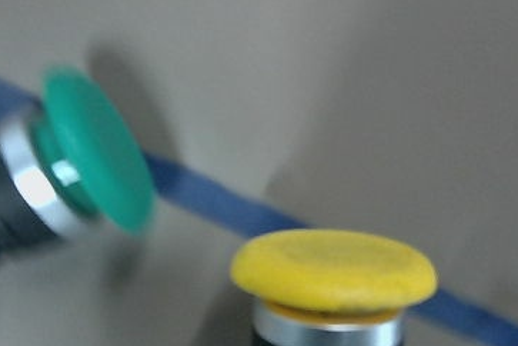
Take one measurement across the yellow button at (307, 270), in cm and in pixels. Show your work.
Real size: about 4.4 cm
Opposite edges: (231, 267), (435, 277)
Size in the image = sqrt((435 - 231)^2 + (277 - 267)^2) = 204 px
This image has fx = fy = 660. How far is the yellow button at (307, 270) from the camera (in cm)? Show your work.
Depth = focal length * real size / size in the image = 660 * 4.4 / 204 = 14.2 cm
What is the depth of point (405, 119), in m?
0.18
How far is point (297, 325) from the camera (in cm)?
13.7
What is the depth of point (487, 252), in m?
0.19
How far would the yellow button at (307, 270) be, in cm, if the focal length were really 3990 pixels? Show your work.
Depth = focal length * real size / size in the image = 3990 * 4.4 / 204 = 86.1 cm
